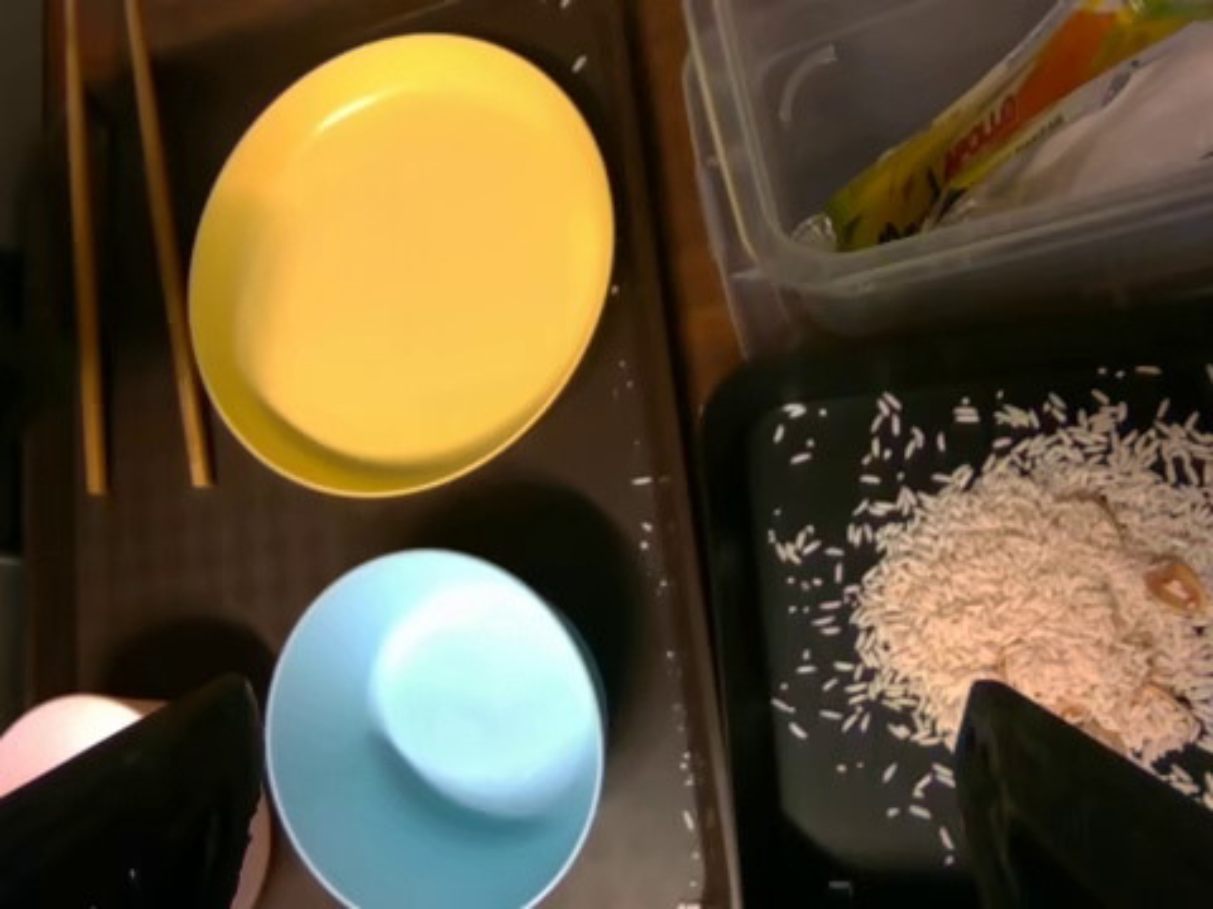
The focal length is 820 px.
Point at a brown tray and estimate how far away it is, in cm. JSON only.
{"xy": [178, 571], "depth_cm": 35.0}
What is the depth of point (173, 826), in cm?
7.7
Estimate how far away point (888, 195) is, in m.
0.238
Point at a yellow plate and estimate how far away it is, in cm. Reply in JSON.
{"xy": [400, 261], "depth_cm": 33.4}
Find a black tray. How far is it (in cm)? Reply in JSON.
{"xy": [822, 849], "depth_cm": 26.5}
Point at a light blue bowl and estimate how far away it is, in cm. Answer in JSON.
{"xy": [435, 728], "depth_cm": 30.4}
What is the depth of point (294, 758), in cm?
27.6
